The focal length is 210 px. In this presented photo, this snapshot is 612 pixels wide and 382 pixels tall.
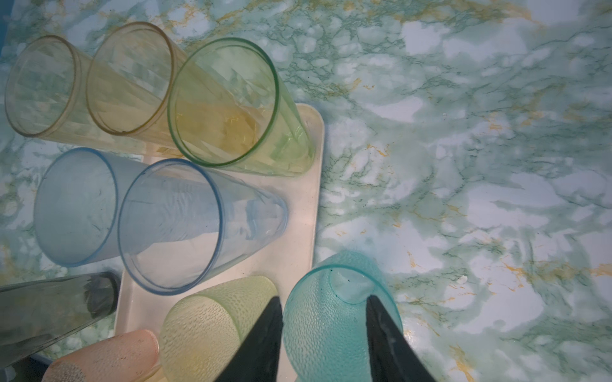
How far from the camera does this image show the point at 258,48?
139mm

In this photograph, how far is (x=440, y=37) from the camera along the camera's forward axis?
0.260 m

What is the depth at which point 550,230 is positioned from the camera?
21.8cm

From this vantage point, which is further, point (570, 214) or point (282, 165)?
point (570, 214)

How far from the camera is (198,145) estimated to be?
0.159m

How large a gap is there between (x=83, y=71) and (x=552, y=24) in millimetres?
467

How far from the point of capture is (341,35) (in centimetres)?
28.3

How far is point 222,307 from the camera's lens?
0.573 ft

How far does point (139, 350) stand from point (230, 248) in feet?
0.845

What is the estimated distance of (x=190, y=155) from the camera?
14.2 cm

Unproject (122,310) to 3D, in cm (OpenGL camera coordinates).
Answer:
(-27.4, -16.2, -30.0)

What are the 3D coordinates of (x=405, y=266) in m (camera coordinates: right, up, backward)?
(0.099, -0.084, -0.240)

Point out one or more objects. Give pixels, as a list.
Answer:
- teal glass [331,331]
- yellow-green glass [205,328]

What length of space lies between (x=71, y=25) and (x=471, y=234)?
27.14 inches

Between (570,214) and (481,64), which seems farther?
(481,64)

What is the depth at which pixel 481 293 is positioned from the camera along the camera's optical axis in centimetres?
22.4

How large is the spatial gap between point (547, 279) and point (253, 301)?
0.293m

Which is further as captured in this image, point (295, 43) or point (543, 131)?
point (295, 43)
